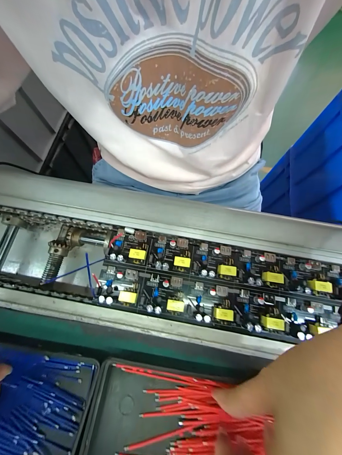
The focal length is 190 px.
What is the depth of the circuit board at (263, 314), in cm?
20.3
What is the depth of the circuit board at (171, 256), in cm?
22.1
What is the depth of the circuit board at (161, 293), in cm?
20.8
